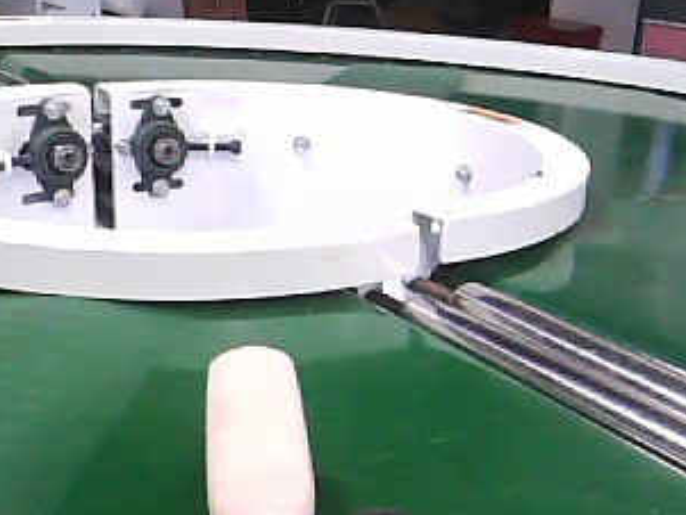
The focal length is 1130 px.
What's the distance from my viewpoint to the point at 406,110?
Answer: approximately 118.6 centimeters
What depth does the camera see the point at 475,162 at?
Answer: approximately 112.1 centimeters
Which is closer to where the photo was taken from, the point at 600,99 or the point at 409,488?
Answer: the point at 409,488
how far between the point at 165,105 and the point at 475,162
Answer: approximately 33.2 centimeters
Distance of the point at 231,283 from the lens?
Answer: approximately 69.0 centimeters
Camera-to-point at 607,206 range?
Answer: approximately 98.1 centimeters
